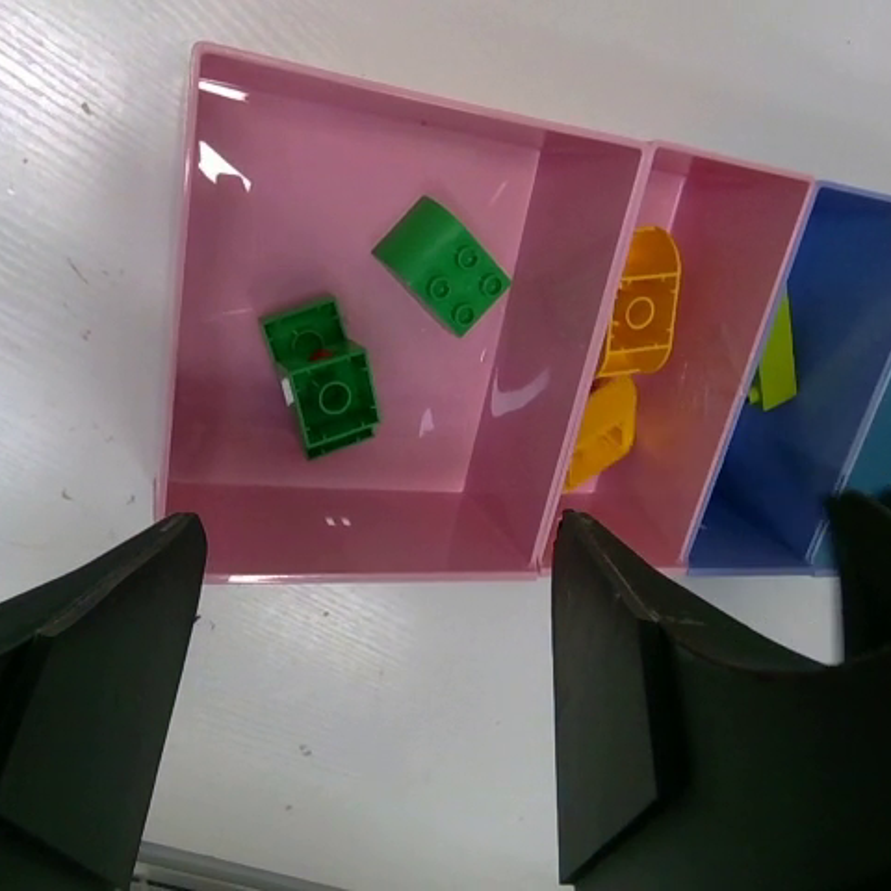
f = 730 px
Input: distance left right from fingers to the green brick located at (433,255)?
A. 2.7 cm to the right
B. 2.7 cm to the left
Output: A
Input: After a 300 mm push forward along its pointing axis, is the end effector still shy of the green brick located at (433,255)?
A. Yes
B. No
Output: B
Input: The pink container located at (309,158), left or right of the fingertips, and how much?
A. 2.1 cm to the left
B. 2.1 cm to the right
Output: A
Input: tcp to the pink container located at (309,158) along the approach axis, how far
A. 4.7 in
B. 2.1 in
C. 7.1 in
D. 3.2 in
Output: C
